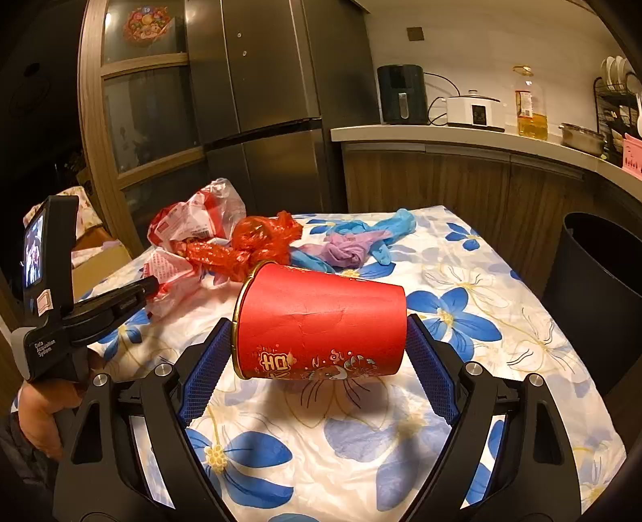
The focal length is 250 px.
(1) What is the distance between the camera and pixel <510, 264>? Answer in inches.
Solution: Estimated at 27.6 inches.
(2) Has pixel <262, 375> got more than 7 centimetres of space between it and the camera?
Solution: Yes
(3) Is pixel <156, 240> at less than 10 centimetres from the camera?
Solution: No
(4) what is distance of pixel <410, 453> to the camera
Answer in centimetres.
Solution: Roughly 11.4 centimetres.
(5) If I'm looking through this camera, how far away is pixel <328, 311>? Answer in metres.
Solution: I'd say 0.114 metres.
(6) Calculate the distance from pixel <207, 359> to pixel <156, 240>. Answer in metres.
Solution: 0.303 metres or so.
